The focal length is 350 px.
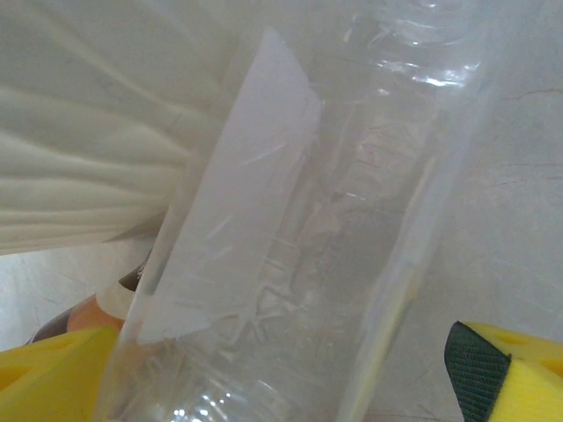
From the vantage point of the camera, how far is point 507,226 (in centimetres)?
12.7

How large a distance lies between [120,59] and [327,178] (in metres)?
0.098

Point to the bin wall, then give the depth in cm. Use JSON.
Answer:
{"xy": [88, 149], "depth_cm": 7.8}

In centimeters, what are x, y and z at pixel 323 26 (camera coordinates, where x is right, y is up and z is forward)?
(2.1, 8.3, 15.4)

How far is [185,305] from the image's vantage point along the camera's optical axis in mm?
127

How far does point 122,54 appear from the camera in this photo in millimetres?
67

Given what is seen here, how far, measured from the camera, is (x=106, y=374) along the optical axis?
8.6 centimetres

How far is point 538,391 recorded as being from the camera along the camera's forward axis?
0.062 metres

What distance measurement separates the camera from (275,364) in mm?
146

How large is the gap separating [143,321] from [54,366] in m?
0.049

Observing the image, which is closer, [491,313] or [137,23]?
[137,23]

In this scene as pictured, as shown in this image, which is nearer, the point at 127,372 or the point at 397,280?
the point at 127,372

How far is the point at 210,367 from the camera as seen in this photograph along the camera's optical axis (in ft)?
0.468

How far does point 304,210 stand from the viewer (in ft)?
0.497

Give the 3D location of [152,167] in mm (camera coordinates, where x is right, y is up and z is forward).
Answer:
(-37, 13, 103)

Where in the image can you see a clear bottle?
(325, 264)

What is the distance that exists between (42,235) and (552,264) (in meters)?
0.173

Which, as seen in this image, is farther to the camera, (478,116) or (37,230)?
(478,116)

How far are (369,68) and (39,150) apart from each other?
0.126 metres
